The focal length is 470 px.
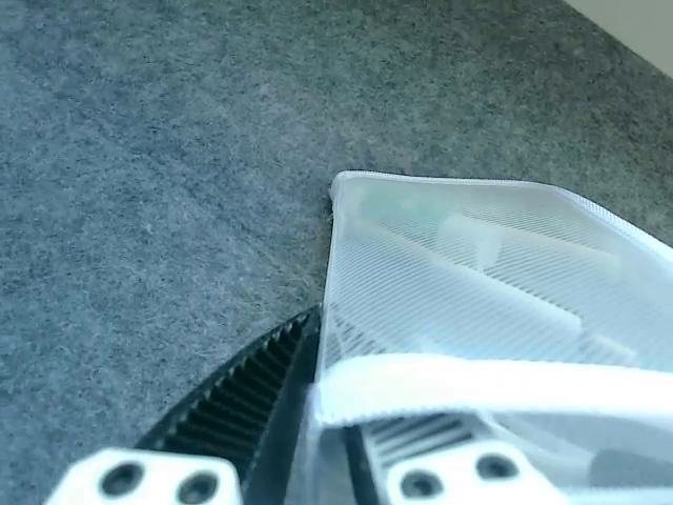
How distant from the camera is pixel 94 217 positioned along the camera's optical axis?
0.256m

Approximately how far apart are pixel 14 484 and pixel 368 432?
0.672ft

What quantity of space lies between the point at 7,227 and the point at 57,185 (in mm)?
32

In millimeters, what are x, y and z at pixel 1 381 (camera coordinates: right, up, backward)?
(-156, -62, -221)

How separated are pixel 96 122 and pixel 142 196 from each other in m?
0.053

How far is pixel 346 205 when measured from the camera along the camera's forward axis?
28.2 cm

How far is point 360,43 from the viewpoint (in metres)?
0.337

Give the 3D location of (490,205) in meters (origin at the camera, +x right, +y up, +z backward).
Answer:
(0.095, 0.027, -0.294)

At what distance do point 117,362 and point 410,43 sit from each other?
11.16 inches

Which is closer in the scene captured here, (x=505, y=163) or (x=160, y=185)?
(x=160, y=185)

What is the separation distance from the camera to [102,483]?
0.231ft

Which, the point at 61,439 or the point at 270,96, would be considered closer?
the point at 61,439

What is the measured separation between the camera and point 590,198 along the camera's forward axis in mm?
333

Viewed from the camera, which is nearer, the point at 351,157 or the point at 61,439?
the point at 61,439

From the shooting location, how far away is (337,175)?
297mm

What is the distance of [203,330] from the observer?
0.817 feet

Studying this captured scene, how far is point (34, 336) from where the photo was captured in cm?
23.1
